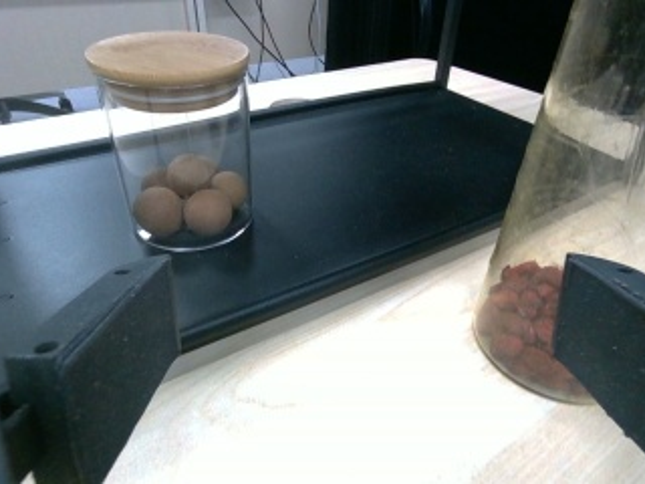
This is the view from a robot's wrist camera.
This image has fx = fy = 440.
Compute the depth of the surface at [61, 251] in camera coordinates. Report lengths in centimetres. Tell me briefly.
Looks like 21.4cm.
Hey, which is nearer the camera, the surface at [65, 232] or the surface at [359, 168]? Answer in a sentence.
It looks like the surface at [65, 232] is nearer.
From the viewpoint of this shot, is the surface at [319, 202] under 20cm away?
no
Roughly how far is the surface at [359, 168] from the surface at [65, 232] in the actual scene (centimetres)? Tell me briefly.
Roughly 17.6cm.
Tell me which of the surface at [357, 253] and the surface at [83, 19] sits nearer to the lens. Tell me briefly.
Going with the surface at [357, 253].
Checking: how far is the surface at [581, 446] from my camera right now (centimetres)? Tell me briefly.
Around 14.9cm.
Please give distance of the surface at [61, 251] from the surface at [83, 19]. Report lengths in centimetres. Answer in a sentence.
They're about 143.2cm apart.
